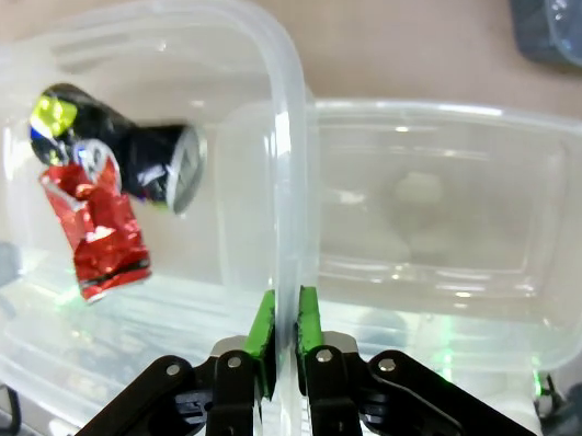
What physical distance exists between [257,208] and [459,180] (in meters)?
0.20

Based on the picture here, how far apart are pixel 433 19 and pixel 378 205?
18.8cm

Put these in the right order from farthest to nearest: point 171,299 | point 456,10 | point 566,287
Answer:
point 171,299, point 566,287, point 456,10

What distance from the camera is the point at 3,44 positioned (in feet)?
1.48

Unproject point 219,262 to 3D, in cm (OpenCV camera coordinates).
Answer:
(-8.1, 5.0, 44.4)

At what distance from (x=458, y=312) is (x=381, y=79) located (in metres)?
0.25

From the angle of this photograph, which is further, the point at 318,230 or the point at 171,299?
the point at 171,299

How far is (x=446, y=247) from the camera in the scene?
1.241ft

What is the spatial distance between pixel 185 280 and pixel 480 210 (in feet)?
1.12

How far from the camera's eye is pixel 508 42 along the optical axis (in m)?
0.30

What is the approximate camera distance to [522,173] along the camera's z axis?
33.6cm

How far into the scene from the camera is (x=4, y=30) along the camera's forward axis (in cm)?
44.2

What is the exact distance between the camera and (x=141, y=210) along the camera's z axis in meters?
0.46

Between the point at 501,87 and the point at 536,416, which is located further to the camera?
the point at 536,416

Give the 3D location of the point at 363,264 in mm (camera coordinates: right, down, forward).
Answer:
(76, 48, 408)

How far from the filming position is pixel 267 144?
14.91 inches

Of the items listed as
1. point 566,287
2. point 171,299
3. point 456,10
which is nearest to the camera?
point 456,10

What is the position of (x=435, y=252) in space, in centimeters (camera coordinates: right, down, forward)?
(14.6, 3.5, 38.3)

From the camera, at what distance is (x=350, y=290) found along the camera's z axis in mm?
421

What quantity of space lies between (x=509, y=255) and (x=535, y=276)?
41mm

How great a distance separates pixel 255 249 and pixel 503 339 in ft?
0.97

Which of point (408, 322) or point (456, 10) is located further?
point (408, 322)

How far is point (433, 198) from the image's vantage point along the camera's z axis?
1.208 ft
